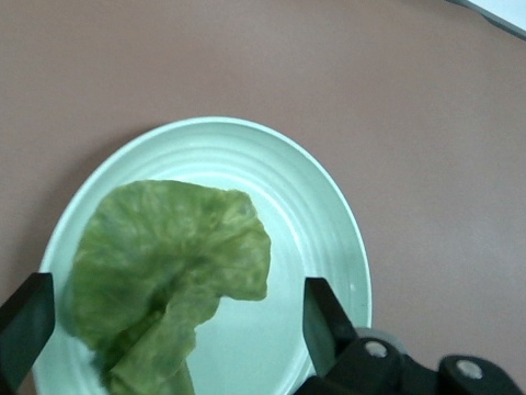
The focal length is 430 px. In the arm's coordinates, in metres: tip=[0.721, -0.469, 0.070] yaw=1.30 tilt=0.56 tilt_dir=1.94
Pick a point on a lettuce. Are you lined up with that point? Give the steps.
Lettuce: at (167, 247)
Spot straight below the gripper: (145, 287)
Offset right in the picture: about 0.010 m
Offset up in the picture: about 0.017 m
Picture right, in the arm's axes = (cos(yaw), sin(yaw)) = (cos(1.30), sin(1.30)) = (0.267, 0.964)
Picture up, in the arm's axes = (-sin(yaw), cos(yaw)) = (-0.964, 0.267)
Move = offset right * picture right + offset up * picture up = 0.010 * (0.267, 0.964) + 0.017 * (-0.964, 0.267) = (-0.014, 0.014) m
Target = tip + move = (0.721, -0.469) + (-0.014, 0.014) = (0.707, -0.455) m
Length of the move = sqrt((-0.014)^2 + 0.014^2) = 0.01980 m
Lined up (within 0.02 m)? 0.01980 < 0.02, so yes
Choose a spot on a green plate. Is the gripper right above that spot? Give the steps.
Green plate: at (250, 351)
Spot straight below the gripper: (145, 287)
Offset right in the picture: about 0.072 m
Offset up in the picture: about -0.042 m
Picture right, in the arm's axes = (cos(yaw), sin(yaw)) = (cos(1.30), sin(1.30)) = (0.267, 0.964)
Picture up, in the arm's axes = (-sin(yaw), cos(yaw)) = (-0.964, 0.267)
Move = offset right * picture right + offset up * picture up = 0.072 * (0.267, 0.964) + (-0.042) * (-0.964, 0.267) = (0.060, 0.058) m
Target = tip + move = (0.721, -0.469) + (0.060, 0.058) = (0.781, -0.411) m
Length of the move = sqrt(0.060^2 + 0.058^2) = 0.083 m
Lined up (within 0.02 m)? 0.083 >= 0.02, so no
